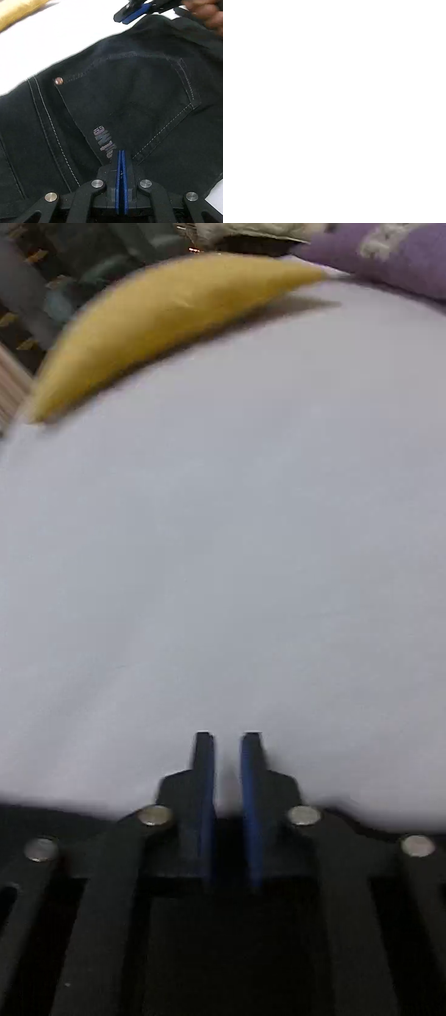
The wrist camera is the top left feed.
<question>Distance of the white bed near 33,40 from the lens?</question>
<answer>About 13.3 inches from the camera.</answer>
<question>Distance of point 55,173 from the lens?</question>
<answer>About 5.2 inches from the camera.</answer>
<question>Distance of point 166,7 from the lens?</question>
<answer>About 8.5 inches from the camera.</answer>
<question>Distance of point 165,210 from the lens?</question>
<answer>About 2.2 inches from the camera.</answer>
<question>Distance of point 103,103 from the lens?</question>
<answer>About 6.7 inches from the camera.</answer>
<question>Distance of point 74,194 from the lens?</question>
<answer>About 2.8 inches from the camera.</answer>
